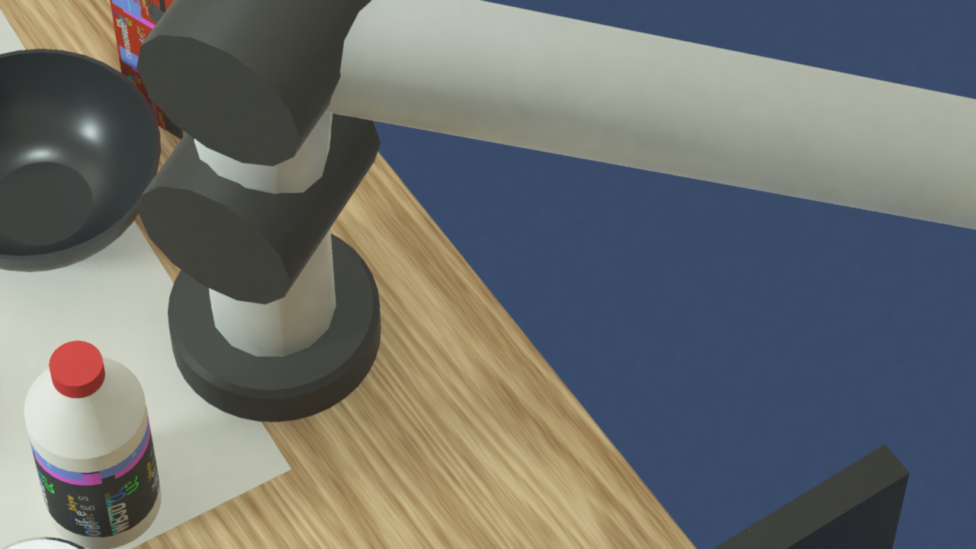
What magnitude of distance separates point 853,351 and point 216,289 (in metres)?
1.290

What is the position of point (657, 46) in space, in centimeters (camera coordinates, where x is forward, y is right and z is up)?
(174.1, 9.4, 12.6)

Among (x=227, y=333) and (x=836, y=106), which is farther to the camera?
(x=227, y=333)

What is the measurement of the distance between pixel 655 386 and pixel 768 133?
1239mm

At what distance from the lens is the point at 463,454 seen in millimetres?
1899

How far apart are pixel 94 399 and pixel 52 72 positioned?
31.5cm

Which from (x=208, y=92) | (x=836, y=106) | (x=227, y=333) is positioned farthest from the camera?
(x=227, y=333)

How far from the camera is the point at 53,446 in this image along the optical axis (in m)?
1.774

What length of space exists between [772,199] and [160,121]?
1.180m

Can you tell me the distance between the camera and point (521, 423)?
191.1 centimetres

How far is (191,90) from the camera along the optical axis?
1.657m

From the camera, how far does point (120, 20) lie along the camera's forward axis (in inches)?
77.12

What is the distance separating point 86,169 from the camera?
2.008 m

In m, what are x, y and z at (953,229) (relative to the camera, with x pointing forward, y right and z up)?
(3.080, 0.455, 0.044)

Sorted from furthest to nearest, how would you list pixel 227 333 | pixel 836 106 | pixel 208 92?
pixel 227 333, pixel 836 106, pixel 208 92

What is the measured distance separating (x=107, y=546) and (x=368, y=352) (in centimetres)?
19.6

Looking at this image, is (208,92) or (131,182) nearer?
(208,92)

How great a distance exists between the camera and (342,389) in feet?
6.252

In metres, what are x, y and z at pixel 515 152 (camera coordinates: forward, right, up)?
(3.130, 0.027, 0.121)

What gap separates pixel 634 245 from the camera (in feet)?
10.069

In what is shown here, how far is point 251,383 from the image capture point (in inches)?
74.24

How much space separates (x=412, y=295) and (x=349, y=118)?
0.203 metres
